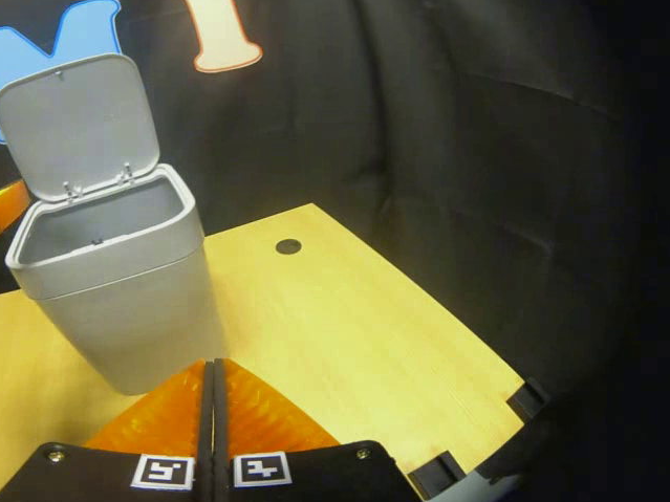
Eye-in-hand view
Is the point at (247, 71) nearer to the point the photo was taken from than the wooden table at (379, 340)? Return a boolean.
false
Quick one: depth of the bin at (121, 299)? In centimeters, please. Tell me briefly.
About 27.4 centimetres.
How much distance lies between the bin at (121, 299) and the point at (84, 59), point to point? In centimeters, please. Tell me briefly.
Approximately 33.5 centimetres.
